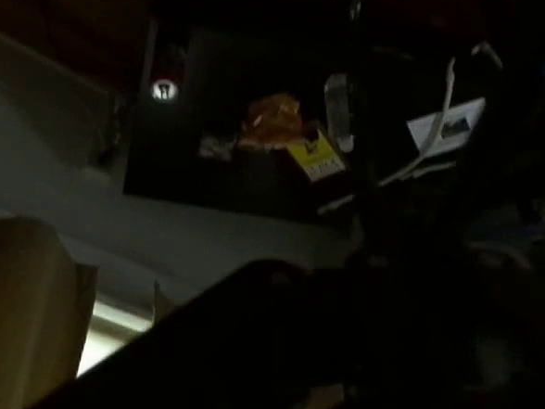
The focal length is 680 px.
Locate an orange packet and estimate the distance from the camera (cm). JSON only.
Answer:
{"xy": [272, 121], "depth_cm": 142.0}

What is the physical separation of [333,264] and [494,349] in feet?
6.900

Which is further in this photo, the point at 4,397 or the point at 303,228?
the point at 303,228

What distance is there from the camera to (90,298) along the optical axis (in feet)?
4.729

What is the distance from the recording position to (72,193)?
1.716 metres

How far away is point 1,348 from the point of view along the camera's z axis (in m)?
1.227

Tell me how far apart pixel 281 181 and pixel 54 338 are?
0.638 m

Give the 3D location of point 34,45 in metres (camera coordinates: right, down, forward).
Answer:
(-0.673, -0.449, 1.893)

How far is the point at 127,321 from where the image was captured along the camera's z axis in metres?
1.528

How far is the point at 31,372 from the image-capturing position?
125.7cm

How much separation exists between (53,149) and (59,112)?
14.3cm

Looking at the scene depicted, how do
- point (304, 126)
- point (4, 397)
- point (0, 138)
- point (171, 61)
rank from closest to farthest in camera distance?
1. point (4, 397)
2. point (171, 61)
3. point (304, 126)
4. point (0, 138)

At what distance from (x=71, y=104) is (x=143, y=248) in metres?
0.480

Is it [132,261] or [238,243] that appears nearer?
[132,261]

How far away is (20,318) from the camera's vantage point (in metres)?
1.269

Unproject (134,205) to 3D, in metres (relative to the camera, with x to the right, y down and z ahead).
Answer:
(-0.369, 0.001, 1.819)

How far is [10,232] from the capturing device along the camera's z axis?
1350mm

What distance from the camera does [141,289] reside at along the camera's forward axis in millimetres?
1595
